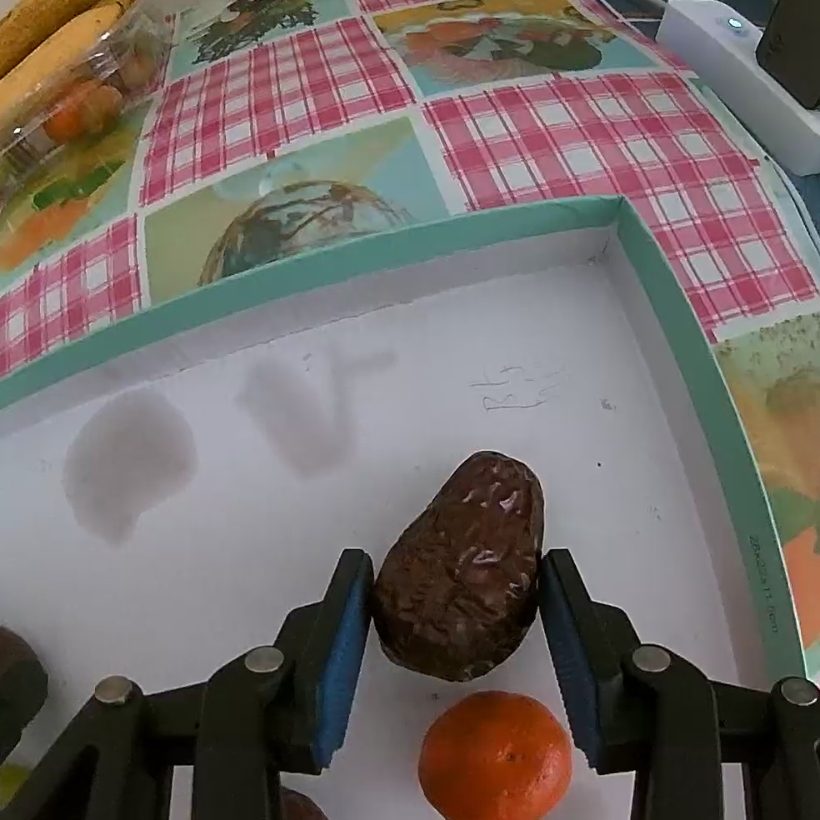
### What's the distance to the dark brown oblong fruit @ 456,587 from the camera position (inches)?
4.1 inches.

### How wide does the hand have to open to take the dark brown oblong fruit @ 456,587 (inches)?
1.3 inches

